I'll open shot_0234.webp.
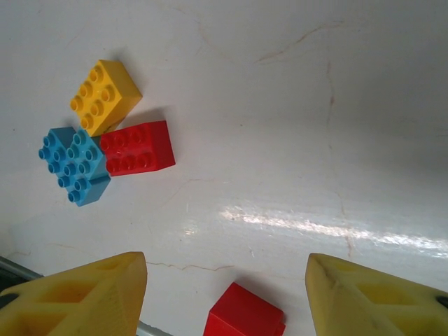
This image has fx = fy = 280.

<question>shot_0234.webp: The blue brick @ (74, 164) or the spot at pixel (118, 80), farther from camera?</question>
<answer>blue brick @ (74, 164)</answer>
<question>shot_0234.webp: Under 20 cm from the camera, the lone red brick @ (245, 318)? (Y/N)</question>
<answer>Y</answer>
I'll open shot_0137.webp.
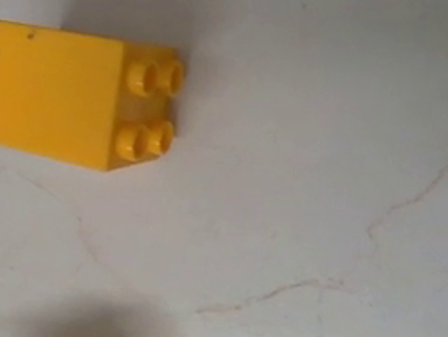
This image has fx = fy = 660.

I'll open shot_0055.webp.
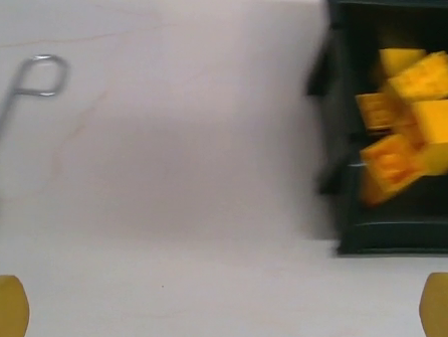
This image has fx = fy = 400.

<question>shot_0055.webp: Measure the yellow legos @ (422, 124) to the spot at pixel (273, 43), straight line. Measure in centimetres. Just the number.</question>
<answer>16.3</answer>
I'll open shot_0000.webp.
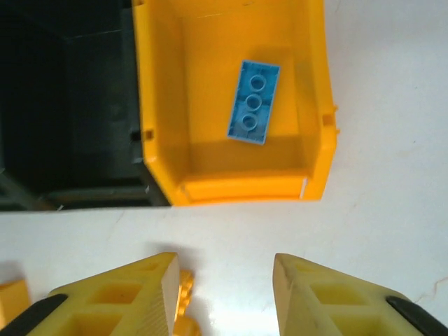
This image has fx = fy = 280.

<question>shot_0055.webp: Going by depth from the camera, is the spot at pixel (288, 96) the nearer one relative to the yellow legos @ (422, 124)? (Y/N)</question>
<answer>N</answer>
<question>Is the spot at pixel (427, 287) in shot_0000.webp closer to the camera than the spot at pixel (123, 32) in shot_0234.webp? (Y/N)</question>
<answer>N</answer>
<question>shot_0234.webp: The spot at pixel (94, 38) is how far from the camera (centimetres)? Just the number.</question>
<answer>20.6</answer>
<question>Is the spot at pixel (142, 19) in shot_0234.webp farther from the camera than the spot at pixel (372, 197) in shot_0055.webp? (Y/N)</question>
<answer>N</answer>
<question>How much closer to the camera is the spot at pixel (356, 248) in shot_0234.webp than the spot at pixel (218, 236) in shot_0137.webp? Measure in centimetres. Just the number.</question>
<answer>4.0</answer>
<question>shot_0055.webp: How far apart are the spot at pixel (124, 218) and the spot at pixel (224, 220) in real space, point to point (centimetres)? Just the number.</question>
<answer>7.1</answer>
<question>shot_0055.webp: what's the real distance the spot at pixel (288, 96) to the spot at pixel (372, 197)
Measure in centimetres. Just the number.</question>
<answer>11.2</answer>
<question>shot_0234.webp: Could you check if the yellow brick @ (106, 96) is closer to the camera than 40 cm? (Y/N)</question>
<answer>Y</answer>
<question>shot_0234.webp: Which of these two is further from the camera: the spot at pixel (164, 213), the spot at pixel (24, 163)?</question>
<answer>spot at pixel (24, 163)</answer>
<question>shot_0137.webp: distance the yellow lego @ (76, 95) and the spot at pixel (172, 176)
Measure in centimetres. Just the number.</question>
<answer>4.1</answer>
